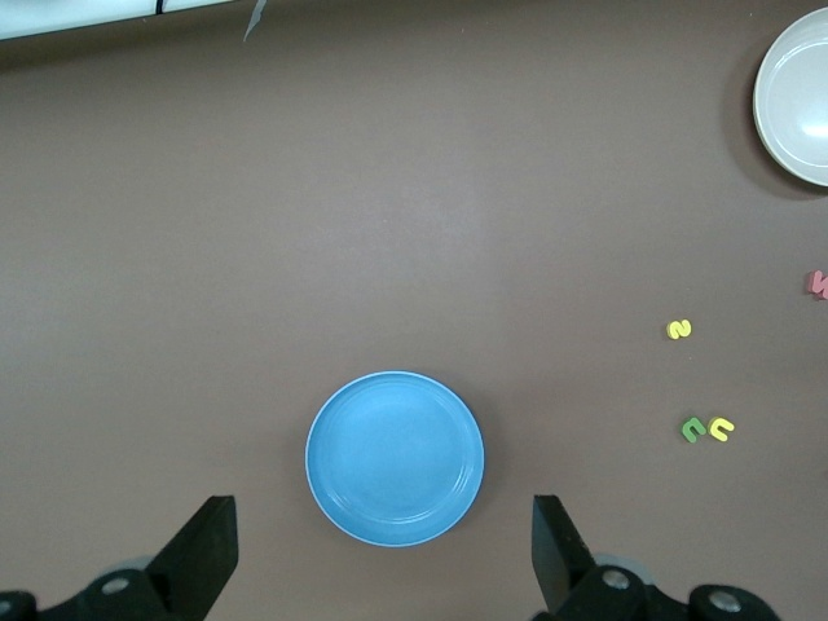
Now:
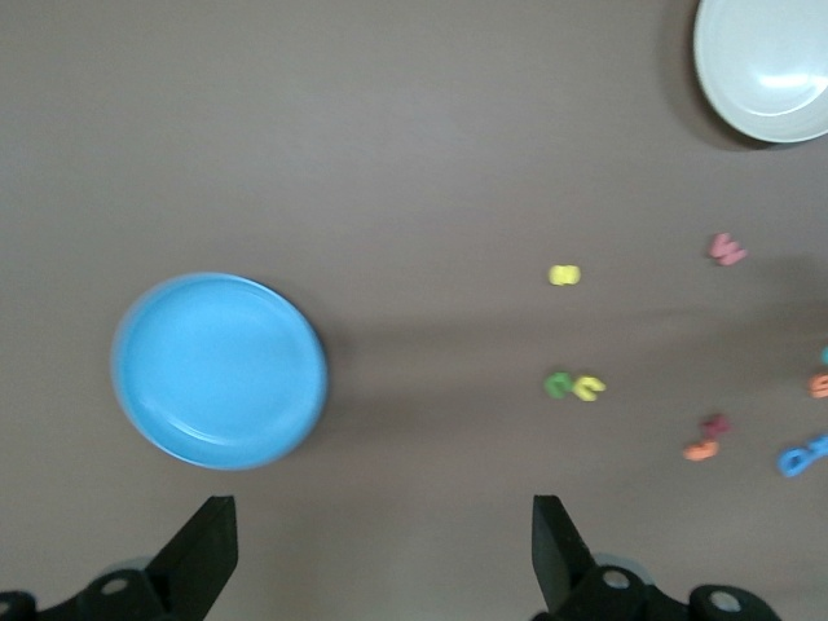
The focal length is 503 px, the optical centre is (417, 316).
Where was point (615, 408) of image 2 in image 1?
[747, 445]
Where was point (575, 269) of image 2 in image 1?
[687, 323]
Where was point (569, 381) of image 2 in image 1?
[702, 424]
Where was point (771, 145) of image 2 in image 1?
out of view
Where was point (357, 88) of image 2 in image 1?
[479, 202]
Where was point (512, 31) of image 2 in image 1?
[598, 138]
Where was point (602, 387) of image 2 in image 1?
[731, 427]
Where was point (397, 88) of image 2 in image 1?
[512, 197]
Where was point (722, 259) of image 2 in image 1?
[821, 293]
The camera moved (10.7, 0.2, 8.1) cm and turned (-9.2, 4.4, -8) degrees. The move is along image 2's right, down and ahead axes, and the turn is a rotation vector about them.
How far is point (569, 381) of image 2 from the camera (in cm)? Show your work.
In image 1: (702, 424)
Lens distortion: small
With the camera's turn undone = (702, 424) rotated by (9.2, -4.4, 8) degrees = (636, 373)
Disparity in x = 636 - 569 = 67 px
Pixels from centre = 636 - 417 = 219 px
Depth = (focal length · move right - pixels from centre · move ahead) / disparity = (503 · 10.7 - 219 · 8.1) / 67 = (5382.1 - 1773.9) / 67 = 3608.2 / 67 = 53.9 cm
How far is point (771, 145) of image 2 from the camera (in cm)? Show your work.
In image 1: out of view, so can't triangulate
Estimated depth ≈ 50.4 cm
